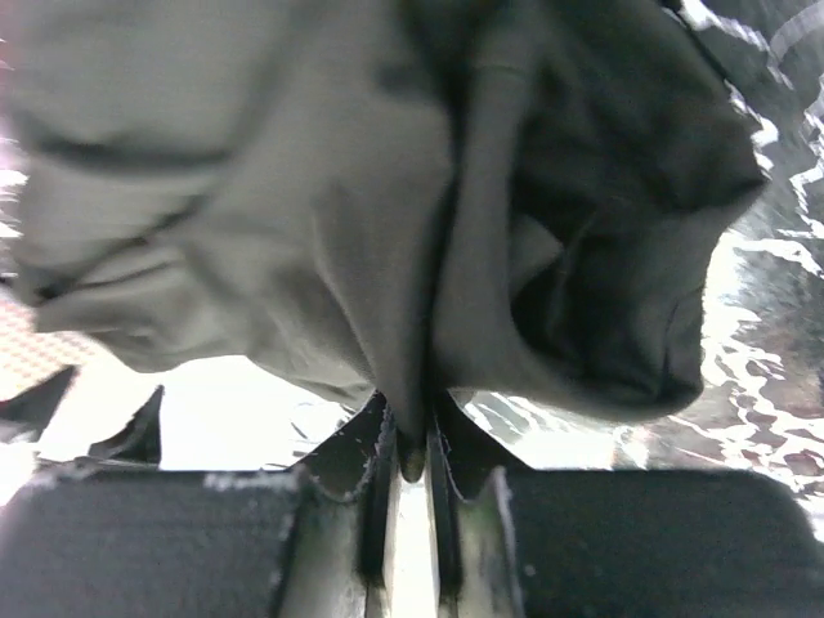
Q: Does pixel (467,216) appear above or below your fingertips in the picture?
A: above
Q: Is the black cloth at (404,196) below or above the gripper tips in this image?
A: above
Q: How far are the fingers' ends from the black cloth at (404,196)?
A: 5.5 centimetres
